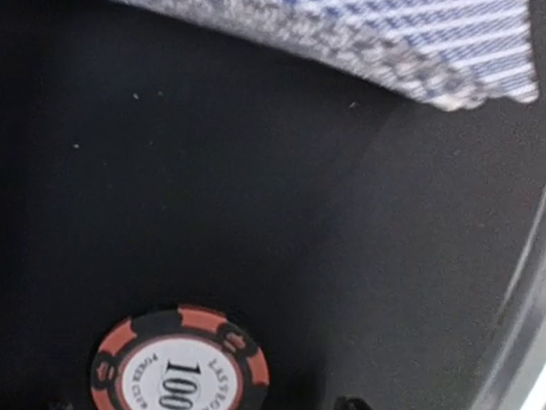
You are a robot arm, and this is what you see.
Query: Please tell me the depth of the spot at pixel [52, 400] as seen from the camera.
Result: 9.5 centimeters.
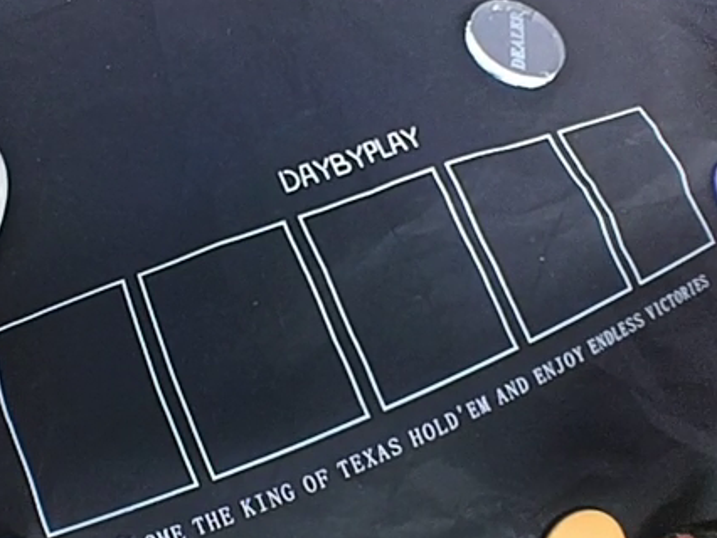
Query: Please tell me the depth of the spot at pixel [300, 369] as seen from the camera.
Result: 23.9 centimeters.
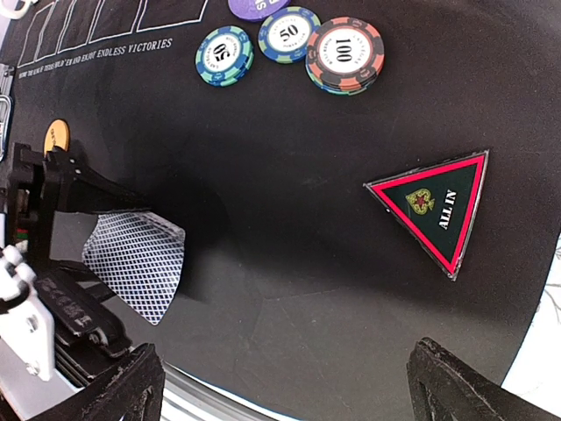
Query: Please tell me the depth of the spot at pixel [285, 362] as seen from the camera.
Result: 17.0 centimeters.
